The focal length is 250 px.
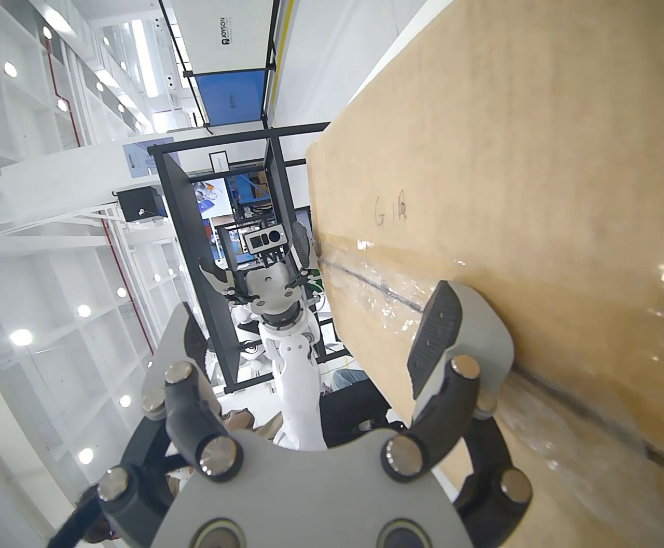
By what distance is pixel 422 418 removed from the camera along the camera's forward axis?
0.067 metres

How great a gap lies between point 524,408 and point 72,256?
486.0 centimetres

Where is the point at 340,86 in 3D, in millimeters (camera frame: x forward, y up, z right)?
(1694, 1350, 128)

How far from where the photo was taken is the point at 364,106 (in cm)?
13.7

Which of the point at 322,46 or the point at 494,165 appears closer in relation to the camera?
the point at 494,165

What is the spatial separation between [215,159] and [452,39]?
3654 millimetres

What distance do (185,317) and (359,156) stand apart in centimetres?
13.4

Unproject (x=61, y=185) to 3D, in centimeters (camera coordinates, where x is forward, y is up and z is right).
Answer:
(249.8, 100.6, -276.3)

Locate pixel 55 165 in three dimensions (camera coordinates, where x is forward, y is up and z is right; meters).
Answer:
(2.439, 1.205, -2.793)

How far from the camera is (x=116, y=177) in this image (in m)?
2.629

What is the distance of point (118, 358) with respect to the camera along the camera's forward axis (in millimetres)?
3831

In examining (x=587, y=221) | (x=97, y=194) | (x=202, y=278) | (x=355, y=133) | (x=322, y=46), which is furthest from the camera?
(x=97, y=194)

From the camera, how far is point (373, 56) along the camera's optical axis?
1.277m

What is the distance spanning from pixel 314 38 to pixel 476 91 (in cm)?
248.7

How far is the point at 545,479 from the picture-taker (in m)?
0.083

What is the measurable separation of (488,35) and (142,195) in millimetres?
3508

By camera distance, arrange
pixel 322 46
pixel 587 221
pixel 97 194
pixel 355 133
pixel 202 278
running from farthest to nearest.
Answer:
1. pixel 97 194
2. pixel 322 46
3. pixel 202 278
4. pixel 355 133
5. pixel 587 221

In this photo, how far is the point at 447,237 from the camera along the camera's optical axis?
0.102 metres

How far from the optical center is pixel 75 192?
2.549 meters

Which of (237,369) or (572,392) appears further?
(237,369)

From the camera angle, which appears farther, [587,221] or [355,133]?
[355,133]

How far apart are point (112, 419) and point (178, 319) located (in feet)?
15.992

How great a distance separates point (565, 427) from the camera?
7.2cm
